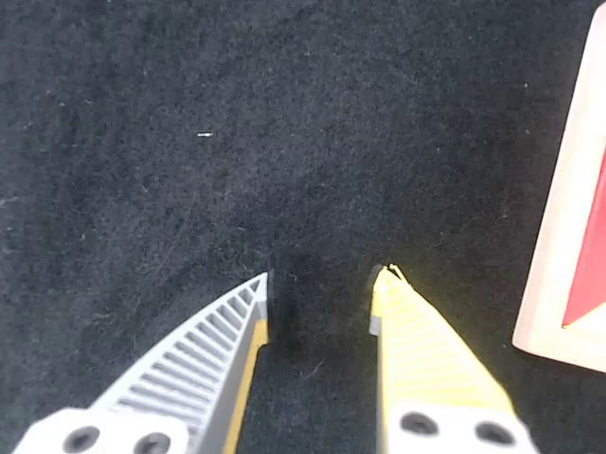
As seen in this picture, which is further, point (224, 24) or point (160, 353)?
point (224, 24)

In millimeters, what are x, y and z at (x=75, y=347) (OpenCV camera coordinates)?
(-67, 39, 133)

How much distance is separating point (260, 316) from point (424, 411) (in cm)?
5.4

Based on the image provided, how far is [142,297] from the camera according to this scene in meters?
0.14

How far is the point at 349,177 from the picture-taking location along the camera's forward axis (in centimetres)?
14.0

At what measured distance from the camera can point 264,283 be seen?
0.13 metres

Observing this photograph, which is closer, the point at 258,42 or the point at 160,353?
the point at 160,353

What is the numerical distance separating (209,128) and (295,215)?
0.128ft

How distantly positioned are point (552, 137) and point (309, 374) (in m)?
0.11

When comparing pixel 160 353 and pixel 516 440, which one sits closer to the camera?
pixel 516 440

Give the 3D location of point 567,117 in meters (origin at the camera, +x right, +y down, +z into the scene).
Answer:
(0.093, -0.035, 0.146)

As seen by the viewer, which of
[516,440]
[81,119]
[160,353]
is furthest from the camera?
[81,119]

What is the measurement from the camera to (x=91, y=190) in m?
0.13

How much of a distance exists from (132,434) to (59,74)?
0.11 meters

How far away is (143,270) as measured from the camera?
13.5 centimetres

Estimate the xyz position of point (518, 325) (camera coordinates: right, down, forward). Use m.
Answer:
(0.074, 0.034, 0.143)

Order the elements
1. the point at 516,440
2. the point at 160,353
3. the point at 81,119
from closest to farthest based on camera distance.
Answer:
1. the point at 516,440
2. the point at 160,353
3. the point at 81,119

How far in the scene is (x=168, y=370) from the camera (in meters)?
0.09

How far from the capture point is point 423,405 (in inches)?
3.07

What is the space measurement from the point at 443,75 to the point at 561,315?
0.287 ft

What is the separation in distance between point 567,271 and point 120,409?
136mm

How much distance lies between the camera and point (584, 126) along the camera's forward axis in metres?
0.14

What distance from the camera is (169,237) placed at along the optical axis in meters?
0.14
